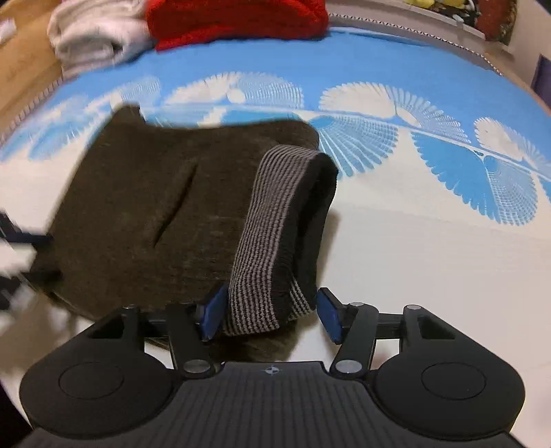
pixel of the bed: column 430, row 275
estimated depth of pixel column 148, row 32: 625 mm
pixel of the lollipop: not in frame
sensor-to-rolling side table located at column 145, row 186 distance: not in view
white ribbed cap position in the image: not found
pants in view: yes
